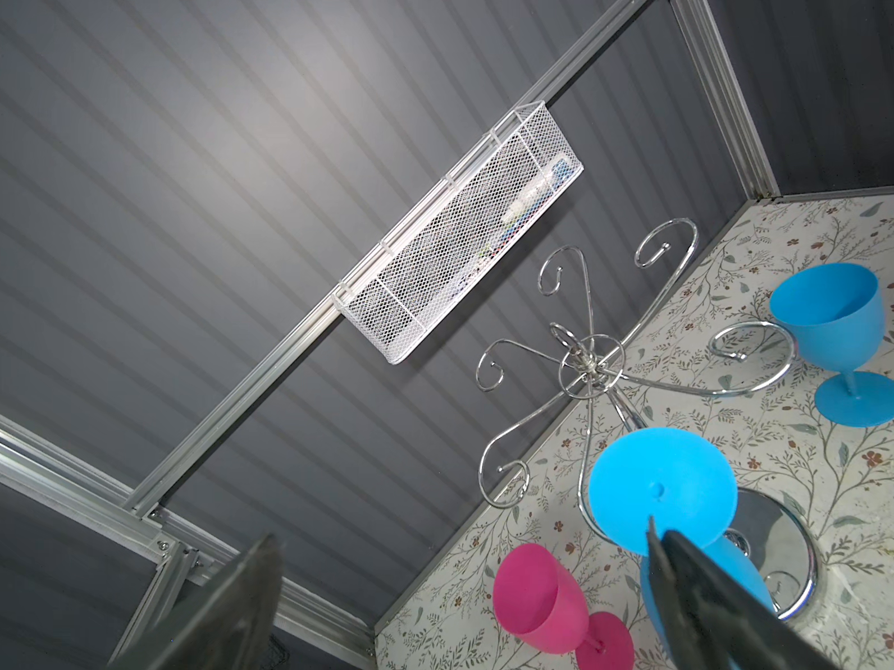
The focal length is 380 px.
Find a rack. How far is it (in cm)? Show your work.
Location: (475, 214)
Edges: (361, 331), (559, 129)
Size in pixels = √((559 − 361)² + (331 − 129)²) = 283 px
Physical size ≈ 38.3 cm
Distance from the camera = focal length × physical size ÷ size in pixels = 380 × 38.3 ÷ 283 = 51.4 cm
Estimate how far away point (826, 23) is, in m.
0.566
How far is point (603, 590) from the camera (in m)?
0.496
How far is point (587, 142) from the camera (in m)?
0.685
